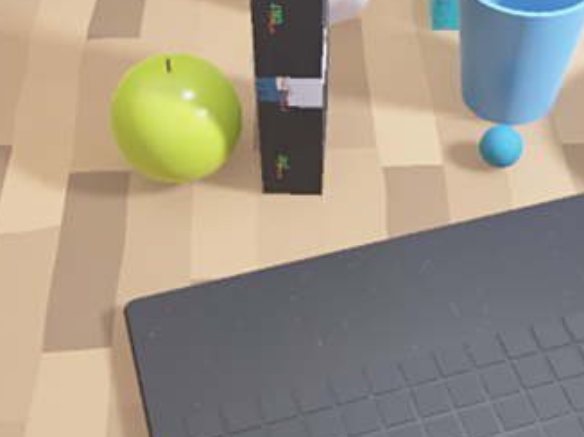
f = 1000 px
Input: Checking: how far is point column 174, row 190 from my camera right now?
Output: 63.0 centimeters
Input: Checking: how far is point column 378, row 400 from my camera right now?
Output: 51.5 centimeters
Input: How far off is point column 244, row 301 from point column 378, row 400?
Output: 9.6 centimeters
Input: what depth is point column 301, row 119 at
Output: 57.5 centimeters
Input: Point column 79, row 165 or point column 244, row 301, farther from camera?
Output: point column 79, row 165
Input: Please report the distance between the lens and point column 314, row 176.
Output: 61.1 centimeters
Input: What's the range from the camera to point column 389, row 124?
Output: 66.5 centimeters
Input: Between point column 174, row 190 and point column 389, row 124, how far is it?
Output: 14.9 centimeters
